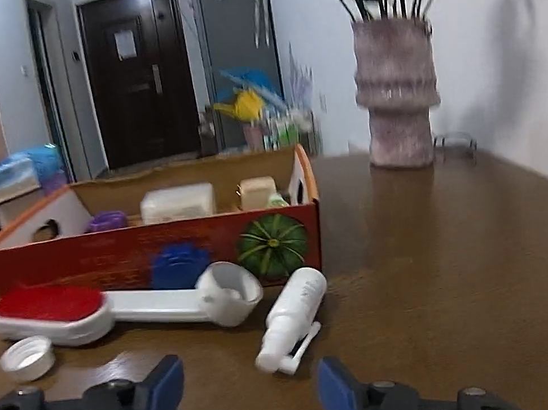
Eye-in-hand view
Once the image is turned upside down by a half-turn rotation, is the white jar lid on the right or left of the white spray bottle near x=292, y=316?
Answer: right
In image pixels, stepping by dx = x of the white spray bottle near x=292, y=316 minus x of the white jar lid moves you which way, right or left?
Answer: right
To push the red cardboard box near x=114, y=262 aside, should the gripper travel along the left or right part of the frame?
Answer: left
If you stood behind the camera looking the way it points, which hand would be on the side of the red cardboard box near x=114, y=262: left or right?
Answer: left
